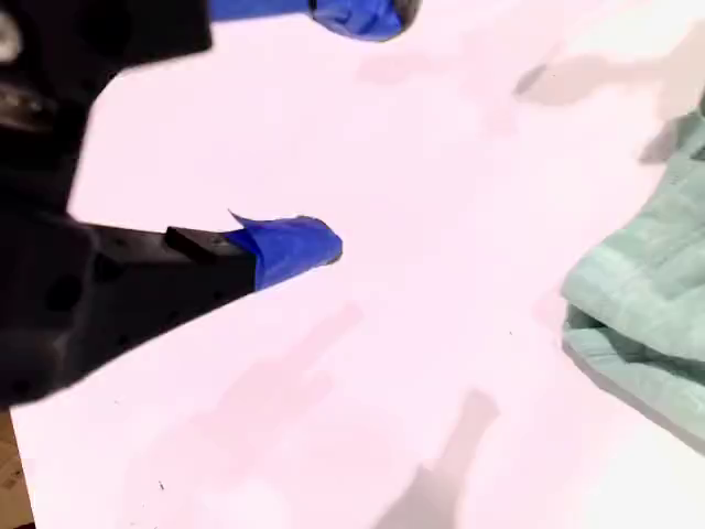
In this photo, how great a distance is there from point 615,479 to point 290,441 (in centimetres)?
13.2

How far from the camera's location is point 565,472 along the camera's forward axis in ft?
0.493

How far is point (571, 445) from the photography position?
154mm

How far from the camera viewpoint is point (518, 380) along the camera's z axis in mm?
170

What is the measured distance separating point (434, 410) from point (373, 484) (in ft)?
0.128

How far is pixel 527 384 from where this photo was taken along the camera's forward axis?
16.8 cm

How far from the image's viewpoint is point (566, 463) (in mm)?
152

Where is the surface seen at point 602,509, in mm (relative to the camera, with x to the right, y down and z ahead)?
(65, 81, 142)

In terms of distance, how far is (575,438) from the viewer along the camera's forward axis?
0.154m

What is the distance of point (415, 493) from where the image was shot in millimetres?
175

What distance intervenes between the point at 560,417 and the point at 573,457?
1.3 centimetres

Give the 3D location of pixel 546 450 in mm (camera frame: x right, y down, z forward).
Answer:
(55, 70, 157)

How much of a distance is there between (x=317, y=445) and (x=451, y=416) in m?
0.064

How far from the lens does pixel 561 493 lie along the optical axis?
14.8 cm

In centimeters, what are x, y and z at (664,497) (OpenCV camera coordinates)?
(8.0, 7.4, 13.5)

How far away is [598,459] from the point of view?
14.8 cm
